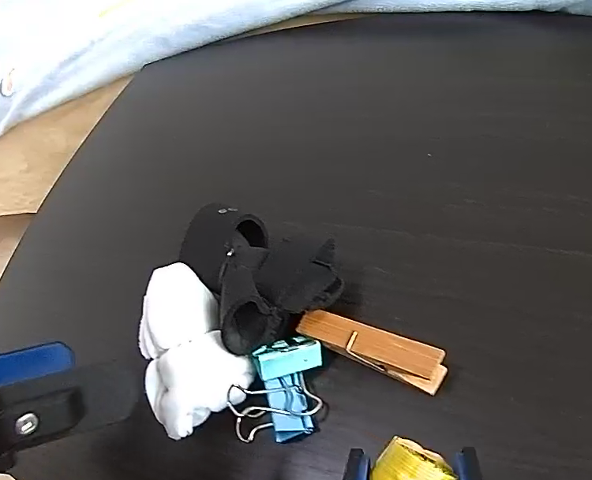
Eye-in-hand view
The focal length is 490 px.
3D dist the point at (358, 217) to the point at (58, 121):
0.593 metres
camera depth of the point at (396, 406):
0.167 metres
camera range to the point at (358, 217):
0.231 metres
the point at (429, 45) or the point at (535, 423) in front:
the point at (535, 423)
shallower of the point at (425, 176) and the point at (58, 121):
the point at (425, 176)
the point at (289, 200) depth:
0.258 metres
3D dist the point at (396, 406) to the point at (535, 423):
0.051 metres
